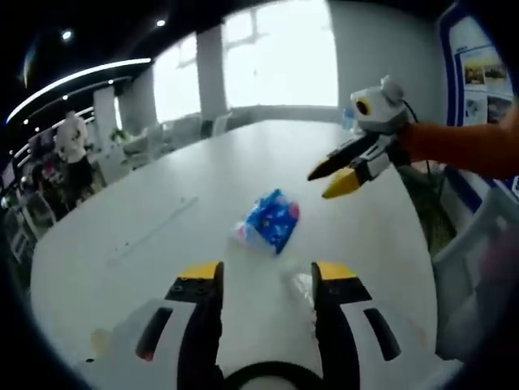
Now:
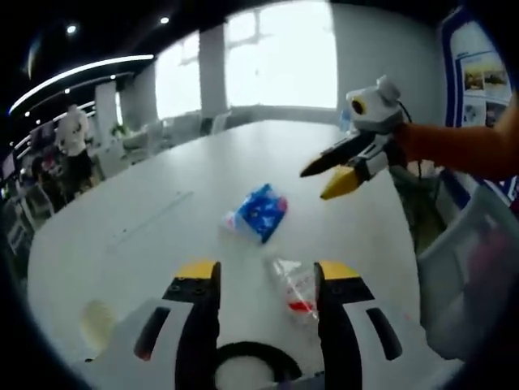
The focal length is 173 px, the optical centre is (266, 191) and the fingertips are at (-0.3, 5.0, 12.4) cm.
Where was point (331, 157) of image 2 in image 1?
[338, 159]
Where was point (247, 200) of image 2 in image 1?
[257, 207]
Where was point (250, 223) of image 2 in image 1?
[263, 233]
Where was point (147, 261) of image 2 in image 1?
[152, 276]
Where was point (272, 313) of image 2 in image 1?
[293, 330]
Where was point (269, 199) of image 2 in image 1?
[280, 205]
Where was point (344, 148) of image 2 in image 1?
[350, 149]
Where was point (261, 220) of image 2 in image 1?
[274, 229]
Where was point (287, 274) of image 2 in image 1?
[309, 291]
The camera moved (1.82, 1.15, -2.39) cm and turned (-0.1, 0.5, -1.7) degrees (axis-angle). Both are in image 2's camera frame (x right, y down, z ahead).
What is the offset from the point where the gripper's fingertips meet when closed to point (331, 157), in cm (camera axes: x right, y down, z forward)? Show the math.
Match in image 1: (338, 159)
Lens distortion: too large to triangulate
Estimated depth ≈ 26.2 cm
Right of the camera ≈ 10.5 cm
Down from the camera ≈ -5.5 cm
Offset = (right, down, depth) − fingertips = (10.5, -5.5, 26.2) − (-0.3, 5.0, 12.4) = (10.8, -10.5, 13.8) cm
Is that point where the fingertips would close? no
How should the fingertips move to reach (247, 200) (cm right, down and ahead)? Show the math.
Match in image 1: (257, 207)
Lens distortion: small
Corrected for the turn = (257, 207) rotated by (0.1, -0.5, 1.7) degrees = (255, 206)
Parallax in x = 255 − 247 = 8 px, too small to triangulate
Estimated depth ≈ 34.9 cm
Right of the camera = (x − centre x) × depth / focal length = (247 − 266) × 34.9 / 173 = -3.8 cm
Down from the camera = (y − centre y) × depth / focal length = (200 − 191) × 34.9 / 173 = 1.8 cm
Offset = (right, down, depth) − fingertips = (-3.8, 1.8, 34.9) − (-0.3, 5.0, 12.4) = (-3.5, -3.2, 22.5) cm
Is that point where the fingertips would close? no
